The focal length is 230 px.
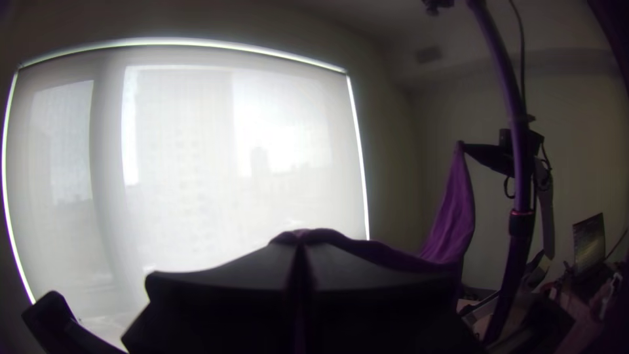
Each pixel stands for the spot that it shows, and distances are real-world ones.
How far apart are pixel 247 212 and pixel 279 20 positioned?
1021 mm

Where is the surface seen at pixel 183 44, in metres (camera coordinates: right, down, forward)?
(-0.478, -0.571, 0.725)

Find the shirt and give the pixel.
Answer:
(452, 222)

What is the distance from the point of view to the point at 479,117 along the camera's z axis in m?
1.384

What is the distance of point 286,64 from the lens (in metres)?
1.051

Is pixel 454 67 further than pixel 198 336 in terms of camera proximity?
Yes

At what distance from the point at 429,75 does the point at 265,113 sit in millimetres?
1443

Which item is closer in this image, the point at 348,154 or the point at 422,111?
the point at 348,154

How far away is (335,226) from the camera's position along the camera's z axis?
4.034 feet

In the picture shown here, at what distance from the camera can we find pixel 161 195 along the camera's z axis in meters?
0.705

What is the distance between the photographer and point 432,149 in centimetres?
181.1

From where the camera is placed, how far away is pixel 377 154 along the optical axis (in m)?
1.504

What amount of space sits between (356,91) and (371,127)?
0.267 metres

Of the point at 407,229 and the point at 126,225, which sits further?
the point at 407,229

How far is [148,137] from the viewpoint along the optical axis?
67.5 centimetres

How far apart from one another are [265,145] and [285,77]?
1.248 ft

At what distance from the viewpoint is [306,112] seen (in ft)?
3.675

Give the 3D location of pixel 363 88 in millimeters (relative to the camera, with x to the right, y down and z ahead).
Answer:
(457, -648, 1445)
